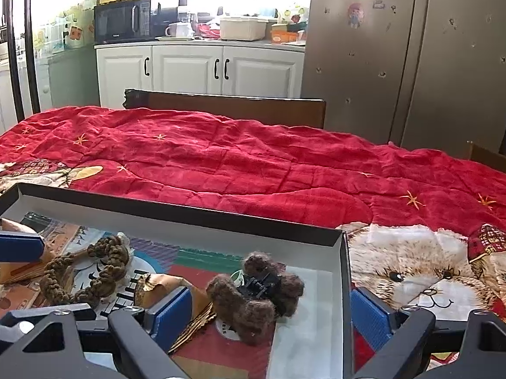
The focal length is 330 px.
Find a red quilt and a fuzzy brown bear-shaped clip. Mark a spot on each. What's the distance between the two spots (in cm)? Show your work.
Red quilt: pixel (449, 236), depth ≈ 29.4 cm
Fuzzy brown bear-shaped clip: pixel (268, 295), depth ≈ 19.3 cm
Gap across the image ≈ 18.4 cm
Depth gap = 29.4 - 19.3 = 10.1 cm
Total distance = √(gap across the image² + depth gap²) = √(18.4² + 10.1²) = 21.0 cm
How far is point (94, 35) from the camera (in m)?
1.696
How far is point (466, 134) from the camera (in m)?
1.165
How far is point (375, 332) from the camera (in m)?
0.107
